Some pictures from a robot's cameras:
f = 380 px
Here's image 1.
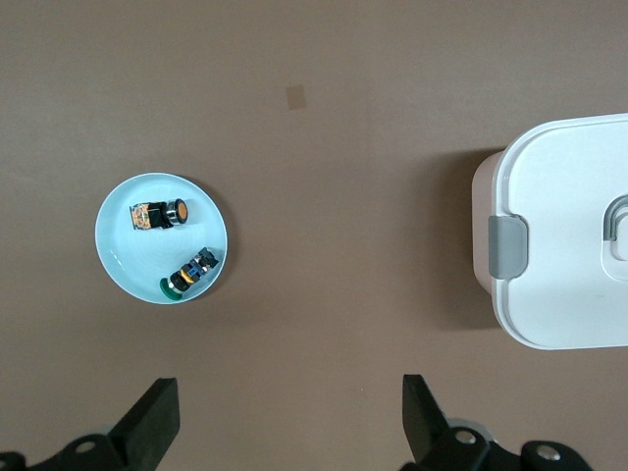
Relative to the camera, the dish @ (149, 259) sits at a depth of 54.5 centimetres.
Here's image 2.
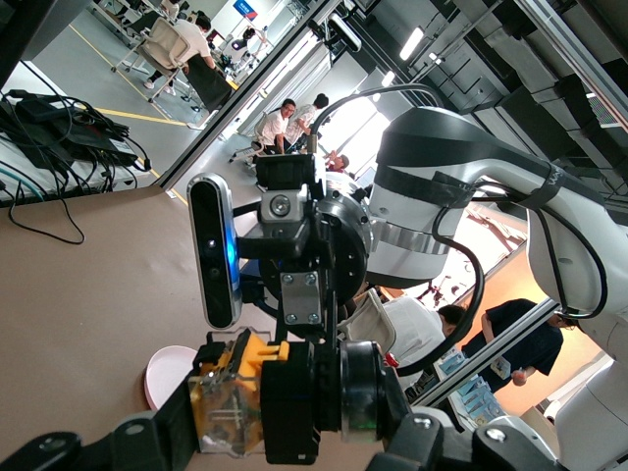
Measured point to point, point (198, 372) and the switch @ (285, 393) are 3.3 centimetres apart.
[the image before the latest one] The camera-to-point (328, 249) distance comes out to 53.9 centimetres.
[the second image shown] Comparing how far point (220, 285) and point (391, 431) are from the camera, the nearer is point (391, 431).
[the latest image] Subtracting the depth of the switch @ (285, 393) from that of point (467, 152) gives 22.6 centimetres.
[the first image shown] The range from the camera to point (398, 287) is 54.7 centimetres.
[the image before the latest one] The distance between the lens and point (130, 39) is 49.6 centimetres.
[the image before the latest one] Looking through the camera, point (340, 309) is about 55.4 centimetres away.
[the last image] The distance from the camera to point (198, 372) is 13.2 centimetres.
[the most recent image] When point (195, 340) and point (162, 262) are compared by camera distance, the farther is point (162, 262).
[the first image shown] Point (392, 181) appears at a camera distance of 52.1 centimetres.
